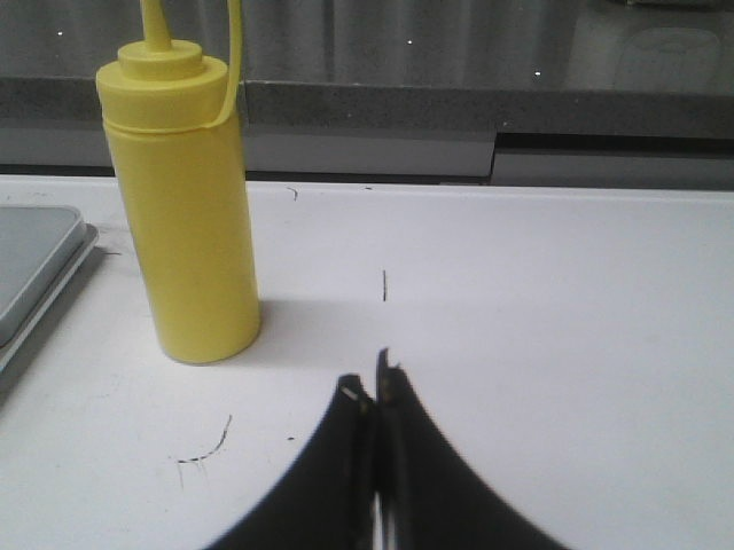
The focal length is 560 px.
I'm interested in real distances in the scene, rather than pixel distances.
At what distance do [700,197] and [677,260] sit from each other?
129 millimetres

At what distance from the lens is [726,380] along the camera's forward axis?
0.33 metres

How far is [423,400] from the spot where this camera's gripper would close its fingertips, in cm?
20.2

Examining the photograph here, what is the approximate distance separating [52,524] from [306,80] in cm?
37.6

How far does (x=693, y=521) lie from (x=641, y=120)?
0.35m

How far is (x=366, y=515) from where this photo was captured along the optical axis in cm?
7.9

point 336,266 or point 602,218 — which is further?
point 602,218

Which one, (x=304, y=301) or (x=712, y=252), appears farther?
(x=712, y=252)

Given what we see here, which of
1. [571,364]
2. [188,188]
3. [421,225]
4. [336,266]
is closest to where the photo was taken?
[188,188]

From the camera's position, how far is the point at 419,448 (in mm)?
82

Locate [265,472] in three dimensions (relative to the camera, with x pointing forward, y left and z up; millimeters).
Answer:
(271, 47, -101)

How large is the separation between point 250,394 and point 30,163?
1.258 feet

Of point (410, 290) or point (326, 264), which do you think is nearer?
point (410, 290)

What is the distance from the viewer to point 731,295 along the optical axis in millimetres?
398

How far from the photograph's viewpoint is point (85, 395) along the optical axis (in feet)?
1.01

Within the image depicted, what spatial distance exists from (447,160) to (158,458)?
368 millimetres

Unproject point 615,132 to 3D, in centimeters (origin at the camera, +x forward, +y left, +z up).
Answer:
(50.2, -22.2, 11.4)

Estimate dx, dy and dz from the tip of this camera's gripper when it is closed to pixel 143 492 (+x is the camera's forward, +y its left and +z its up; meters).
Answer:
(0.145, 0.104, -0.074)

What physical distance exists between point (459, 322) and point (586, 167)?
10.16 inches

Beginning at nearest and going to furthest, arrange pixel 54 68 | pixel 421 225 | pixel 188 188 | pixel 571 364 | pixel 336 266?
pixel 188 188
pixel 571 364
pixel 336 266
pixel 421 225
pixel 54 68

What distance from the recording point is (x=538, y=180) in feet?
1.79

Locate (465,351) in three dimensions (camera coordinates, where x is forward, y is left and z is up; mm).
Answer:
(345, -62, -54)

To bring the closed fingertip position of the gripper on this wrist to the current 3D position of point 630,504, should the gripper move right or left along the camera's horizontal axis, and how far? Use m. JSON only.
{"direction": "right", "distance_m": 0.119}

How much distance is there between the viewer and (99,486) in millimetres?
264

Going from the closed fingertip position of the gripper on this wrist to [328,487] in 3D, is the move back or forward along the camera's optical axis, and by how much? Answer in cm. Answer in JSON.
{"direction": "back", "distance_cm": 4.3}

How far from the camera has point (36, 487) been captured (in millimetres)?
262

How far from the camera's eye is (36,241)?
37.4 cm
